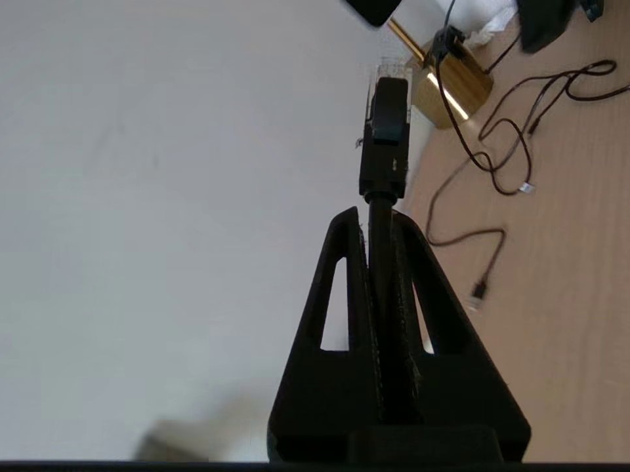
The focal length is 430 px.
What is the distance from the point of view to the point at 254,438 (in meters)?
0.502

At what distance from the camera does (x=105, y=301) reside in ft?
1.460

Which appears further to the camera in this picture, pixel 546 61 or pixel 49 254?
pixel 546 61

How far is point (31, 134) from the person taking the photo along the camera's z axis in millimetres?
438

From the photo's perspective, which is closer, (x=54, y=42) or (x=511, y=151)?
(x=54, y=42)

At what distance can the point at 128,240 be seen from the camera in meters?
0.467

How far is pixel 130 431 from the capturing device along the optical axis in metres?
0.435

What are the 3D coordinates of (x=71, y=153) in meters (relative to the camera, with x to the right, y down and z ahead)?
(-0.252, -0.086, 0.454)

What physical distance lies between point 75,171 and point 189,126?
0.454 feet

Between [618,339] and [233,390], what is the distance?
0.391 m

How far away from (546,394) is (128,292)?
41.4 cm

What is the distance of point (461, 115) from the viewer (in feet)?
2.285

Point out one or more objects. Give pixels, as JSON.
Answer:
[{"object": "ethernet cable", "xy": [381, 216]}]

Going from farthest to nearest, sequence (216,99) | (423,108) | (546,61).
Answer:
(423,108) → (546,61) → (216,99)

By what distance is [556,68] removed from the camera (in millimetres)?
591

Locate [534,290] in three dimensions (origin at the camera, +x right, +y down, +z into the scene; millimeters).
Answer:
(220, 55, 414)

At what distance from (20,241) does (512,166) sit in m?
0.562

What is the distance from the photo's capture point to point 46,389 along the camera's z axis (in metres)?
0.406
